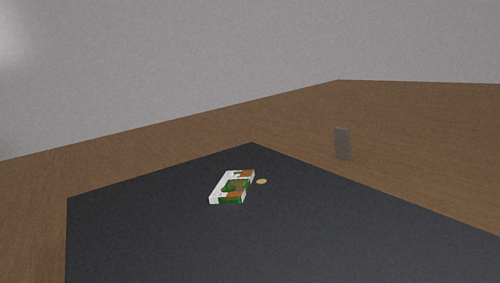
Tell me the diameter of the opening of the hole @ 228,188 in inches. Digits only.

1.4

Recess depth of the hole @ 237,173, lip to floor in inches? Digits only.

0.3

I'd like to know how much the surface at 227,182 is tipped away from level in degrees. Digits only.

2

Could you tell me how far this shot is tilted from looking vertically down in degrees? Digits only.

73

